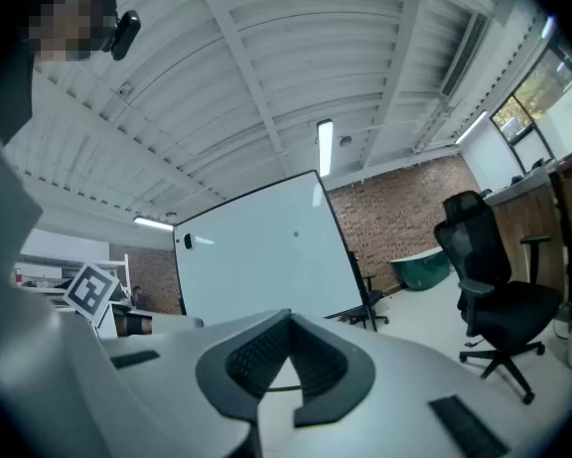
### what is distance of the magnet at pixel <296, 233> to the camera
90.6 centimetres.

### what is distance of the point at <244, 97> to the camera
133.9 centimetres.

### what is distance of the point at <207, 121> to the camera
146.0 centimetres.

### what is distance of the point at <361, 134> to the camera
236.0 centimetres.

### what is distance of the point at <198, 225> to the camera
105.4 centimetres.

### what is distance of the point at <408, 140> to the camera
257.5 centimetres.

